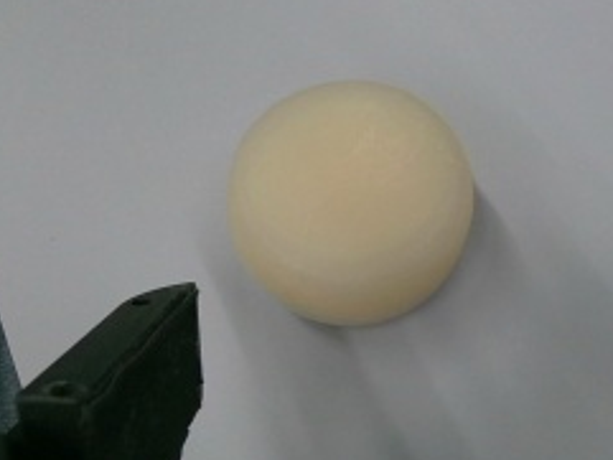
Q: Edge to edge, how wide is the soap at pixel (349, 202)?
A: Close to 6.6cm.
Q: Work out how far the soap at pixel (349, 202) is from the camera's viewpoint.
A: I'd estimate 13.2cm.
